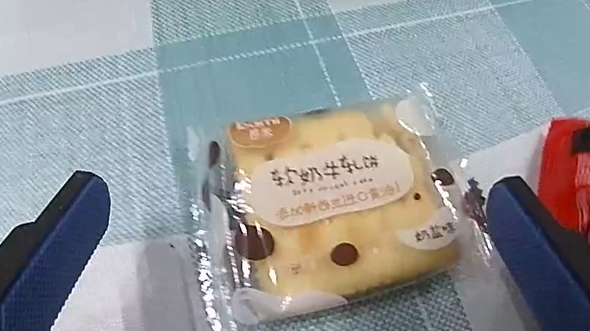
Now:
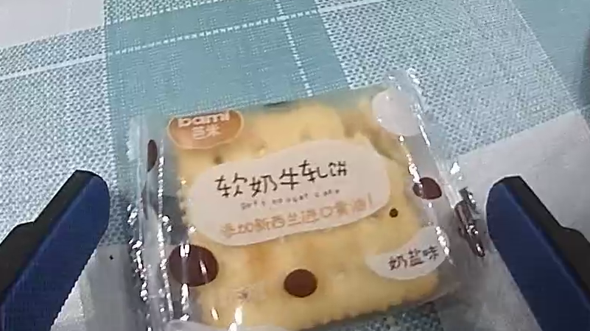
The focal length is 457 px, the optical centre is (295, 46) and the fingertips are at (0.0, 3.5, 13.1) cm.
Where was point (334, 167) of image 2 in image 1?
[368, 160]
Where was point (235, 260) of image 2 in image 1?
[288, 238]
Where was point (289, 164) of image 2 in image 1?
[331, 158]
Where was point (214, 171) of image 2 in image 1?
[268, 165]
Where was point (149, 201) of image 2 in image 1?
[212, 192]
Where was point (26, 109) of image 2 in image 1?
[85, 118]
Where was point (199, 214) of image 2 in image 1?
[258, 200]
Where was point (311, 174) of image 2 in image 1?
[349, 166]
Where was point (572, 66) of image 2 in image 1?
[560, 81]
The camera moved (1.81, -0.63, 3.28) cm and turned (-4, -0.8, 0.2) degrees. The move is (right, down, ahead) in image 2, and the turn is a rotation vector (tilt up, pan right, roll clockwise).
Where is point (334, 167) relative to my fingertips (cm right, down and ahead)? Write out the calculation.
In image 1: (368, 160)
Lens distortion: small
With the camera's turn undone = (368, 160) rotated by (4, 0.8, -0.2) degrees = (374, 127)
Disparity in x = 374 - 334 = 40 px
Pixels from centre = 374 - 295 = 79 px
Depth = (focal length × move right - pixels from centre × move ahead) / disparity = (457 × 1.81 - 79 × 3.28) / 40 = (827.17 - 259.12) / 40 = 568.05 / 40 = 14.2 cm
Right of the camera = (x - centre x) × depth / focal length = (334 - 295) × 14.2 / 457 = 1.2 cm
Down from the camera = (y - centre y) × depth / focal length = (167 - 46) × 14.2 / 457 = 3.8 cm
Offset = (right, down, depth) - fingertips = (1.2, 3.8, 14.2) - (0.0, 3.5, 13.1) = (1.2, 0.3, 1.1) cm
Is that point where the fingertips would close? maybe
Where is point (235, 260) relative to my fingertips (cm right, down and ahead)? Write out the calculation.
In image 1: (288, 238)
Lens distortion: too large to triangulate
Depth by eye ≈ 12.4 cm
Right of the camera ≈ -1.8 cm
Down from the camera ≈ 6.3 cm
Offset = (right, down, depth) - fingertips = (-1.8, 6.3, 12.4) - (0.0, 3.5, 13.1) = (-1.8, 2.8, -0.7) cm
Is that point where the fingertips would close? no
